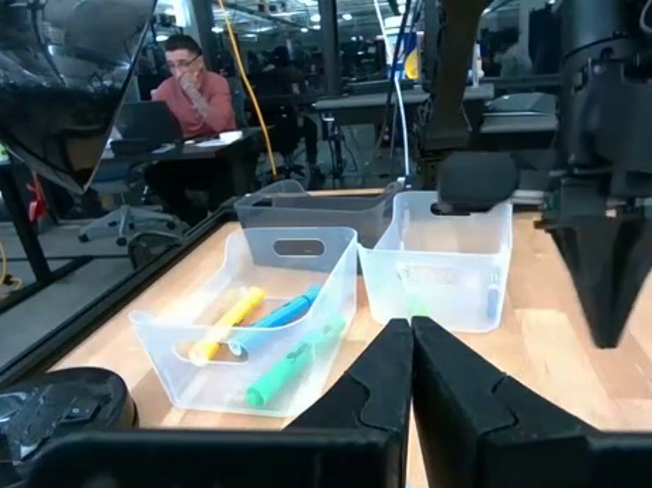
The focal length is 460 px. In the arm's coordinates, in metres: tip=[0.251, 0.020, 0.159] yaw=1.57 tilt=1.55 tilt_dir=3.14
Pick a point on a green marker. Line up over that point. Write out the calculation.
Green marker: at (287, 368)
Spot straight below the gripper: below the picture
Offset right in the picture ≈ -0.073 m
Offset up in the picture ≈ 0.179 m
Picture right, in the arm's axes = (cos(yaw), sin(yaw)) = (cos(1.57), sin(1.57)) = (0.001, 1.000)
Picture up, in the arm's axes = (-sin(yaw), cos(yaw)) = (-1.000, 0.001)
Move = offset right * picture right + offset up * picture up = -0.073 * (0.001, 1.000) + 0.179 * (-1.000, 0.001) = (-0.179, -0.073) m
Target = tip + move = (0.251, 0.020) + (-0.179, -0.073) = (0.072, -0.053) m
Distance to move = sqrt((-0.179)^2 + (-0.073)^2) = 0.193 m
Lined up to begin with (within 0.02 m)? 0.193 >= 0.02, so no
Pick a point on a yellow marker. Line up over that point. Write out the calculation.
Yellow marker: at (202, 352)
Spot straight below the gripper: below the picture
Offset right in the picture ≈ -0.131 m
Offset up in the picture ≈ 0.180 m
Picture right, in the arm's axes = (cos(yaw), sin(yaw)) = (cos(1.57), sin(1.57)) = (0.001, 1.000)
Picture up, in the arm's axes = (-sin(yaw), cos(yaw)) = (-1.000, 0.001)
Move = offset right * picture right + offset up * picture up = -0.131 * (0.001, 1.000) + 0.180 * (-1.000, 0.001) = (-0.180, -0.131) m
Target = tip + move = (0.251, 0.020) + (-0.180, -0.131) = (0.071, -0.111) m
Distance to move = sqrt((-0.180)^2 + (-0.131)^2) = 0.223 m
Lined up to begin with (within 0.02 m)? 0.223 >= 0.02, so no
